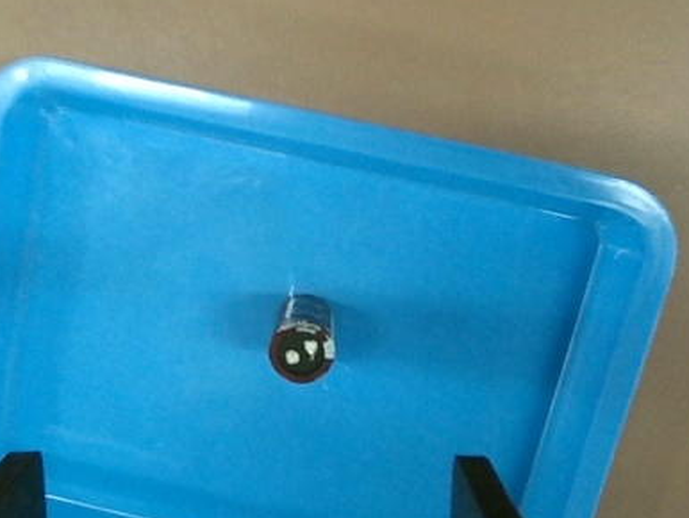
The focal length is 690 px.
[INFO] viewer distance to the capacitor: 313 mm.
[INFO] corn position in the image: Not in view.
